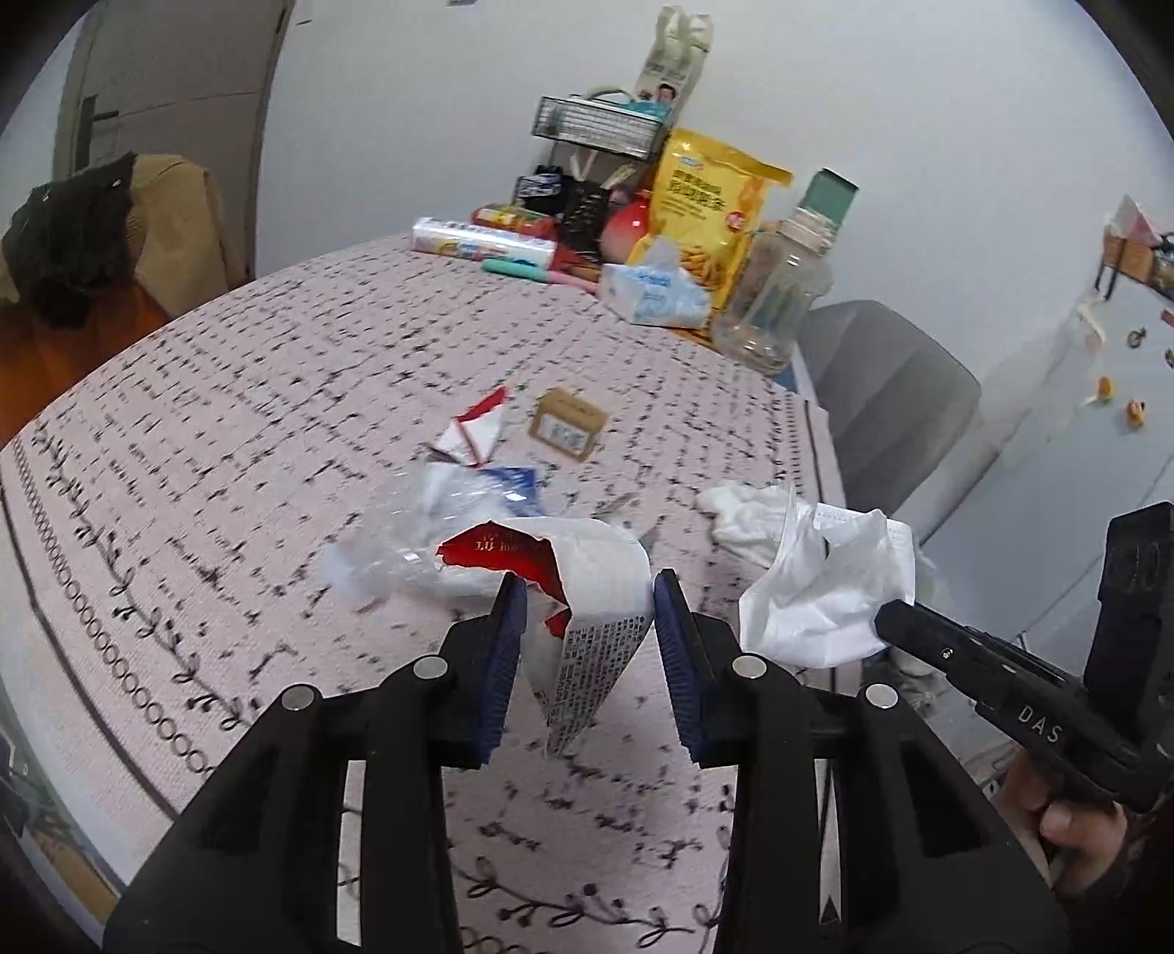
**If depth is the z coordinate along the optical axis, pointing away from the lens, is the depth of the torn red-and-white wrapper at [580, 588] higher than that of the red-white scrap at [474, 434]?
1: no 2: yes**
1

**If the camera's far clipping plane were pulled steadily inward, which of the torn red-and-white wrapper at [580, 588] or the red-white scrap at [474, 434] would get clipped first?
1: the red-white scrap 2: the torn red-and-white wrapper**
1

